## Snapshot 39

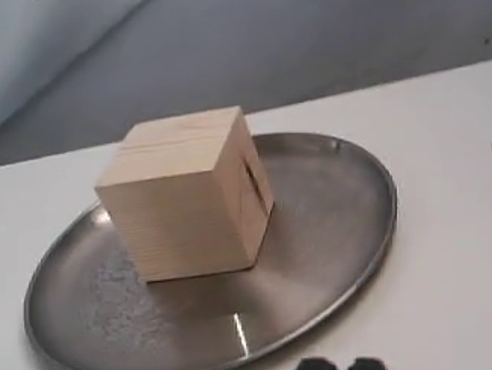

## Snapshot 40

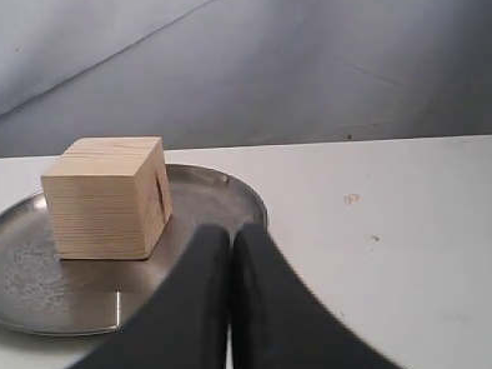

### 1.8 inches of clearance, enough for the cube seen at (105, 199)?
Nope.

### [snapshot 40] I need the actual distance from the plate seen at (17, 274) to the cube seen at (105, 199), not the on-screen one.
Approx. 3.9 inches.

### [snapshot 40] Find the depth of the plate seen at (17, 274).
Approx. 20.0 inches.

